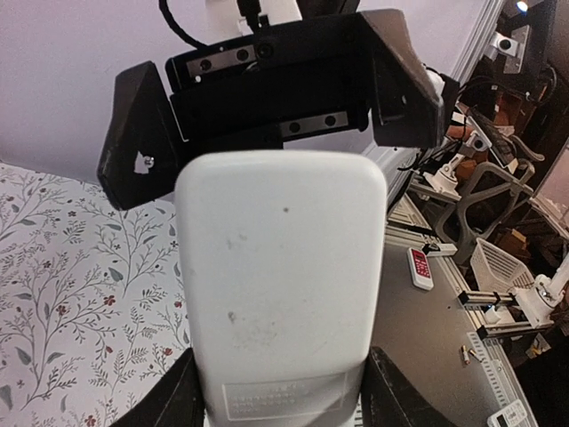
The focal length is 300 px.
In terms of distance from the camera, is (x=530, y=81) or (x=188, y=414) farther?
(x=530, y=81)

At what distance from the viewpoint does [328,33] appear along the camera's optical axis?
0.399 ft

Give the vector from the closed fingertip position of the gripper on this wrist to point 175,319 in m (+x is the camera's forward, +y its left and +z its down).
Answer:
(0.306, 0.153, 0.107)

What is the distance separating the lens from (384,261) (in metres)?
0.683

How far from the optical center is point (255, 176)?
68mm

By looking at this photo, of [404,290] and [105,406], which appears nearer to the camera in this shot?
[105,406]

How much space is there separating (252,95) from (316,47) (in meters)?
0.040

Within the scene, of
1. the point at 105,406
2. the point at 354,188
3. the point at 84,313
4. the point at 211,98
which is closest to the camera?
the point at 354,188

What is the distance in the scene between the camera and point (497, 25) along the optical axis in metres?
0.466

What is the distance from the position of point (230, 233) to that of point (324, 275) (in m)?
0.025

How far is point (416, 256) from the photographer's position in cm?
71.7

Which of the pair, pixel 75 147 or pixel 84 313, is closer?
pixel 84 313

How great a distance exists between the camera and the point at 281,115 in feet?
0.496

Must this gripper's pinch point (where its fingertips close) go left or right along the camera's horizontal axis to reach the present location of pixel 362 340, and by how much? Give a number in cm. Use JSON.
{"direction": "right", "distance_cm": 2.3}

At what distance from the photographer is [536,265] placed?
2.166 meters

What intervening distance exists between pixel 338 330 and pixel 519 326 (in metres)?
0.879

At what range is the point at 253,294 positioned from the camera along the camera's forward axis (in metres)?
0.072

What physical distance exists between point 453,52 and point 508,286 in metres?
0.830

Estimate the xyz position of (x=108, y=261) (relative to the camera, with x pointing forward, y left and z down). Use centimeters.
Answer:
(43.0, 28.0, 8.5)

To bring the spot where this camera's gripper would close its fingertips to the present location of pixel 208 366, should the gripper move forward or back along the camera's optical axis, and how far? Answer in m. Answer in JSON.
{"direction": "back", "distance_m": 0.017}

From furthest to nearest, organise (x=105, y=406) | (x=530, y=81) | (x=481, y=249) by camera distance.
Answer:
(x=481, y=249), (x=530, y=81), (x=105, y=406)

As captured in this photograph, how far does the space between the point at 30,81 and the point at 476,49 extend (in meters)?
0.967

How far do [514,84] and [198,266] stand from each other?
2.258ft

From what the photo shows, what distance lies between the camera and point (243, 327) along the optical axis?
0.074 meters

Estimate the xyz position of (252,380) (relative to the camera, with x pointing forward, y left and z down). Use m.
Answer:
(0.077, 0.008, 0.049)

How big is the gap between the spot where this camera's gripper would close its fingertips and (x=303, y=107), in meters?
0.119

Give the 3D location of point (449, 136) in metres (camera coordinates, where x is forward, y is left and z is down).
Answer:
(0.673, -0.424, -0.182)
